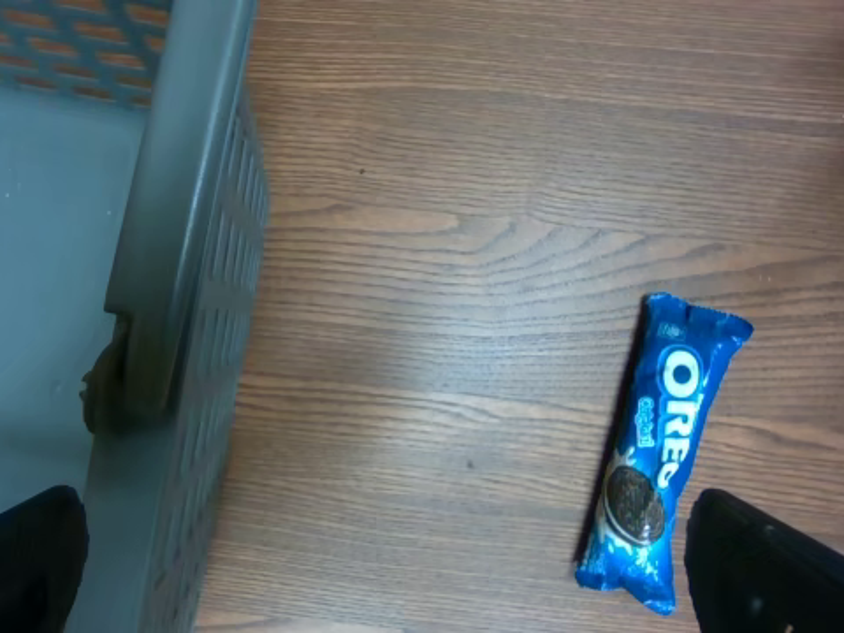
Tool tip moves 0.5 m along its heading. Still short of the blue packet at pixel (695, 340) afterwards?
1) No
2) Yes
1) No
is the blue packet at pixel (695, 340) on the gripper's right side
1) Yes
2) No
1) Yes
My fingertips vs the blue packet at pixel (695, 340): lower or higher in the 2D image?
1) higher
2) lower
2) lower
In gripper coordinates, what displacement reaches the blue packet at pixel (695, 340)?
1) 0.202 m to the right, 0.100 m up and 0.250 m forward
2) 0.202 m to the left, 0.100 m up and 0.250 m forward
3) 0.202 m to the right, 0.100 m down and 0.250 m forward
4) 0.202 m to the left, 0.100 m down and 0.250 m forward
3) 0.202 m to the right, 0.100 m down and 0.250 m forward
